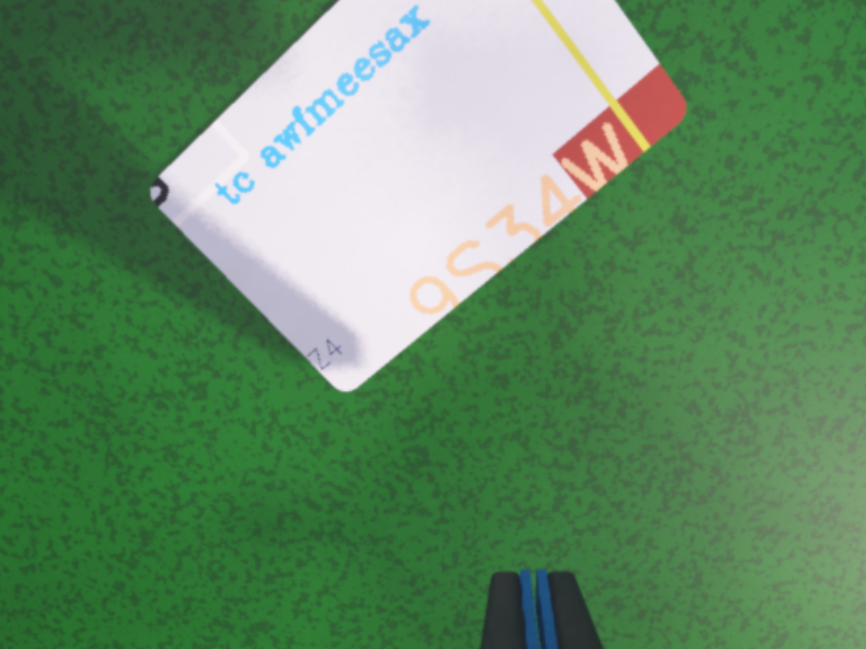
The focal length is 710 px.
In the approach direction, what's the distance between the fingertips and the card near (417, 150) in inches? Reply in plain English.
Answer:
Close to 1.4 in.
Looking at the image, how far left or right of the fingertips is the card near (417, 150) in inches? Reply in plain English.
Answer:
0.8 in left, approximately.
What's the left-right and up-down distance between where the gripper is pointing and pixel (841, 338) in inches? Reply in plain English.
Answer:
Just 2.5 in right and 1.2 in up.
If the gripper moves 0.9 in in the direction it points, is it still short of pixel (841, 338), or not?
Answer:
yes
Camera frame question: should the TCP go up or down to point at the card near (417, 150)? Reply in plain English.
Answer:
Nudge it up.
